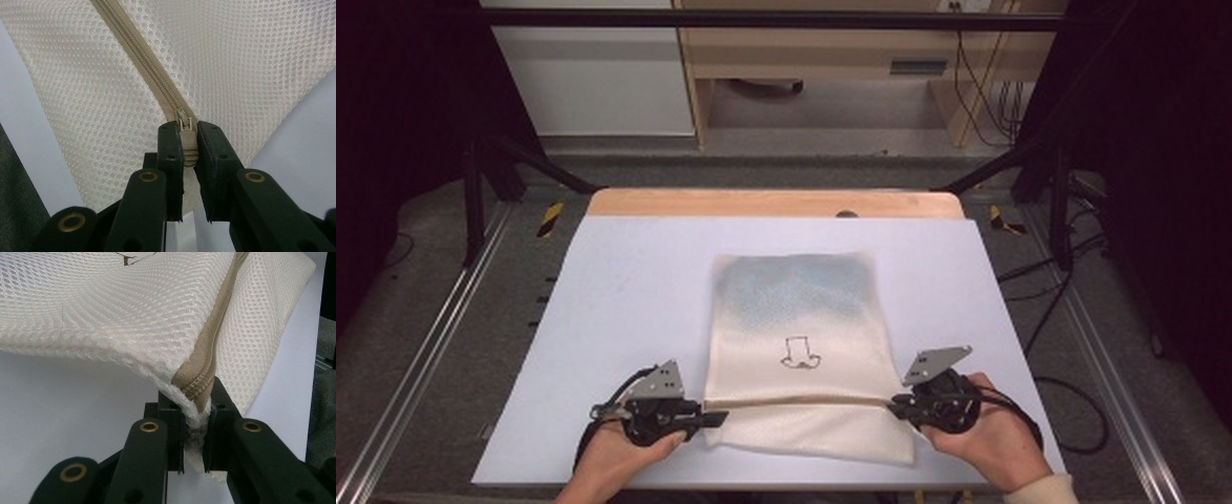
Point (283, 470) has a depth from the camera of 5.3 cm.
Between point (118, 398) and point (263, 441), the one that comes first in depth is point (263, 441).
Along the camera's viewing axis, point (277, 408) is 16.6 cm out.
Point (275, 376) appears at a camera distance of 18.2 cm.
